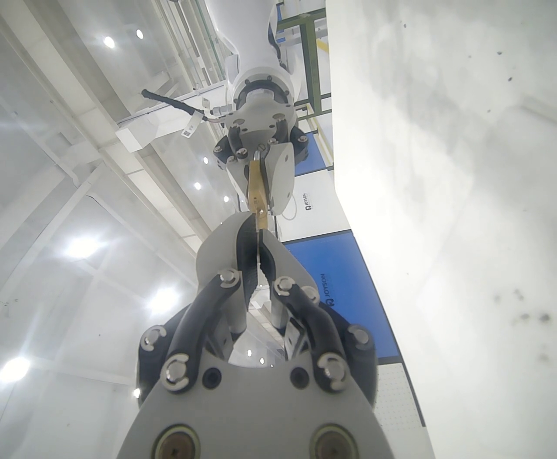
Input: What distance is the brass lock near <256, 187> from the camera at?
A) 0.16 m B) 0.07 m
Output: A
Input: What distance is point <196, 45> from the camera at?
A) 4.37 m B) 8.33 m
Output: A
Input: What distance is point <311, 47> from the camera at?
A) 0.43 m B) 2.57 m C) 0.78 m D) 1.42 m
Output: D
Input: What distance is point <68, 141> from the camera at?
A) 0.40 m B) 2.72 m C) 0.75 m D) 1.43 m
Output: B
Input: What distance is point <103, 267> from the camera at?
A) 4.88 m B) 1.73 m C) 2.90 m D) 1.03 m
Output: C
